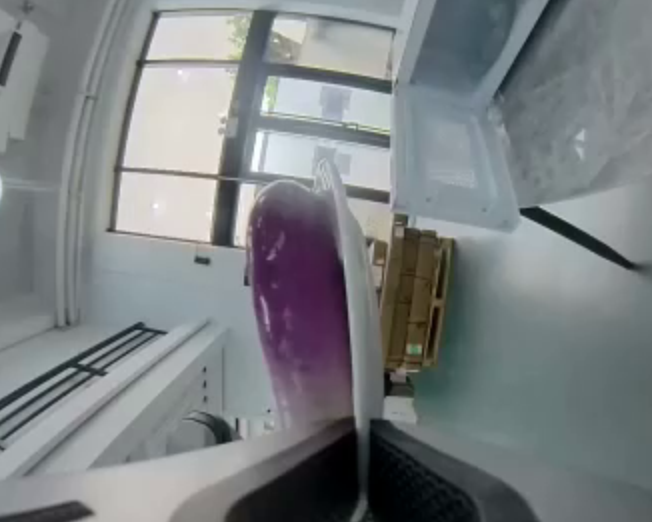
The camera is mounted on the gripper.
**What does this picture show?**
A gripper holds a thin white plate with a shiny purple eggplant on it, in a white room with a large window and a stack of brown boxes, seen turned sideways.

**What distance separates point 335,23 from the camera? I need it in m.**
3.6 metres.

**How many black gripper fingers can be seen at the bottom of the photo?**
Two fingers

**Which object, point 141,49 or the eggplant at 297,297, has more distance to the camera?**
Point 141,49.

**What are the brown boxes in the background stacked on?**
The brown boxes are stacked on a wooden pallet.

